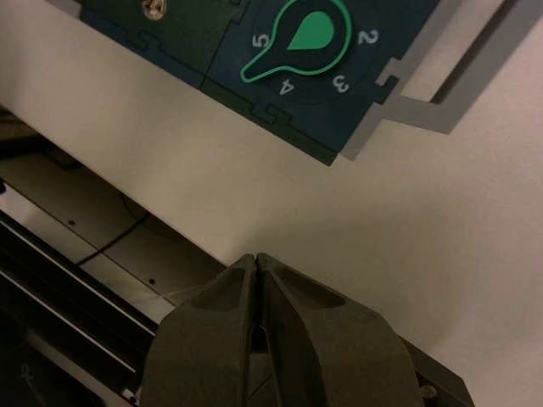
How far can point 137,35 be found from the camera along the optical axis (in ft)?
0.757

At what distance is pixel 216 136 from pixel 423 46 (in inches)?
7.25

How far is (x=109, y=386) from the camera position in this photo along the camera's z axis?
0.321 meters

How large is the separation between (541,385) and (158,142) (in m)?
0.415

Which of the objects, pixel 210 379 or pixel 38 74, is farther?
pixel 38 74

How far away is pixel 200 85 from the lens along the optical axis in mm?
233

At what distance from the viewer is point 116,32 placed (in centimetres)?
23.3

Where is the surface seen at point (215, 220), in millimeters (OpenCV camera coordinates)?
(-56, 17, 356)

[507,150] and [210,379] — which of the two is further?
[507,150]

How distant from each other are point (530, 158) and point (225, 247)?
0.869 feet

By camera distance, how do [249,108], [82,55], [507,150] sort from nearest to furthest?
[249,108] → [507,150] → [82,55]

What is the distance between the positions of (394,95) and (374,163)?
0.102 m

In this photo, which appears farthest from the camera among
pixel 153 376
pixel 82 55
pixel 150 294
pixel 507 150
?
pixel 150 294

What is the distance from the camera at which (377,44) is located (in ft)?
0.686

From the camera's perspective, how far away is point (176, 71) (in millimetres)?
234

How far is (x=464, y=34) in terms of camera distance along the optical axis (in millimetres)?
264

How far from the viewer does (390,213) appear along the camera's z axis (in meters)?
0.323

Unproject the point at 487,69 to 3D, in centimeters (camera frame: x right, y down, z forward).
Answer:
(11.5, -7.2, 20.4)

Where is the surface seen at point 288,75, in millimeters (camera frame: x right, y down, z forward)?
(10, -78, 221)

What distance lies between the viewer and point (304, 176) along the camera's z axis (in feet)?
1.072

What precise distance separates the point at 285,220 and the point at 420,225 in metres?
0.116

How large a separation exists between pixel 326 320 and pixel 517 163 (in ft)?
0.922

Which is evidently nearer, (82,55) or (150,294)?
(82,55)
